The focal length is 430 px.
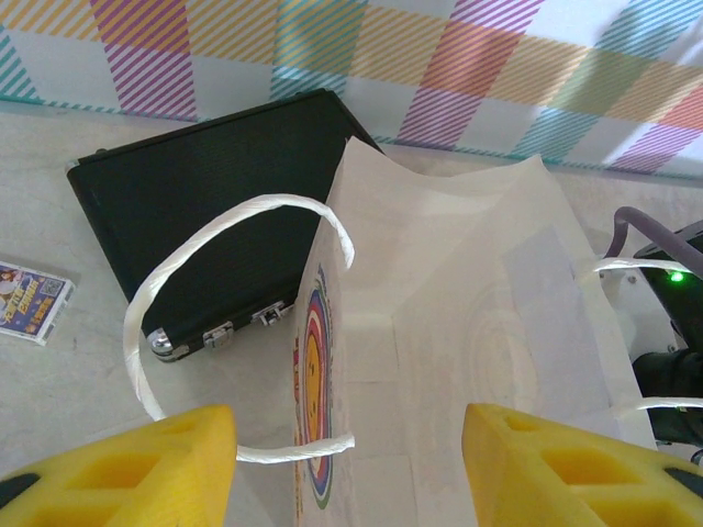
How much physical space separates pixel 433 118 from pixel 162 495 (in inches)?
22.41

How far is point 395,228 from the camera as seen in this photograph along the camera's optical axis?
0.937 feet

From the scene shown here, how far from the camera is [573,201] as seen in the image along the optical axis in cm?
60.5

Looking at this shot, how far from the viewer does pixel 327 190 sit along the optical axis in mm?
438

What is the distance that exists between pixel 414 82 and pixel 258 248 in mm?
287

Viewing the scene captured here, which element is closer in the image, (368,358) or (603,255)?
(368,358)

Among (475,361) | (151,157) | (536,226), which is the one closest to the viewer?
(536,226)

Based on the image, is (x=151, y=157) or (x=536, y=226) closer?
(x=536, y=226)

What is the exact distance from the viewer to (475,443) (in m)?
0.087

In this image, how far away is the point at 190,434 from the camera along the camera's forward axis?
76 millimetres

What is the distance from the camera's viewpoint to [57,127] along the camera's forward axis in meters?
0.483

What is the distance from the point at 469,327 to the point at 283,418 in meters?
0.198

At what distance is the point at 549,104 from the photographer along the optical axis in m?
0.553

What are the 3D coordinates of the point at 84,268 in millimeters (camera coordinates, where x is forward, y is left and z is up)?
(417, 254, -3)

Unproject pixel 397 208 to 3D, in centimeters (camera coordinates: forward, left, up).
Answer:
(25.8, -3.1, 3.4)

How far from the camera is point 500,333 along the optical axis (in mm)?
266

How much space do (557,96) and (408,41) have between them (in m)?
0.216

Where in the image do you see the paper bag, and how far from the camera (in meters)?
(461,331), 0.313 meters
